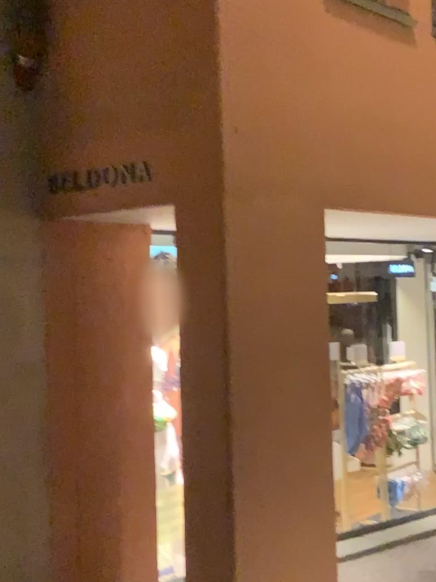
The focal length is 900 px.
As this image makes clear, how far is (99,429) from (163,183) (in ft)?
5.18

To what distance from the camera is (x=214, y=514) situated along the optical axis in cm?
371

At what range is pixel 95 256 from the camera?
4796 millimetres

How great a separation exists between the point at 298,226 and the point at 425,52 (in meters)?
1.47

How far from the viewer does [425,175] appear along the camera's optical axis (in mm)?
4782

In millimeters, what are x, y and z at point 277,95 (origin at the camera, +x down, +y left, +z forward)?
(-892, -271, 4088)

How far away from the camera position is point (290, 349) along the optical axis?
4.08m

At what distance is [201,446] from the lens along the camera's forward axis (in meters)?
3.73

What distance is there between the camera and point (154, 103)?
3814 millimetres

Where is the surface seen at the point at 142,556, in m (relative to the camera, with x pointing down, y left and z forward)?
(1.40, 0.40, 4.83)

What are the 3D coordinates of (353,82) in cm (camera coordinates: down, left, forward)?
(-105, -69, 451)

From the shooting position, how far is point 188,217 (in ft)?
12.3

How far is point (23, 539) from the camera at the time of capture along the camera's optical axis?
14.7 ft

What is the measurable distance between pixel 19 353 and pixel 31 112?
117cm

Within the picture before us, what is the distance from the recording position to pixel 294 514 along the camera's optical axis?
4.06 meters

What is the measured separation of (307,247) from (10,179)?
4.78 feet
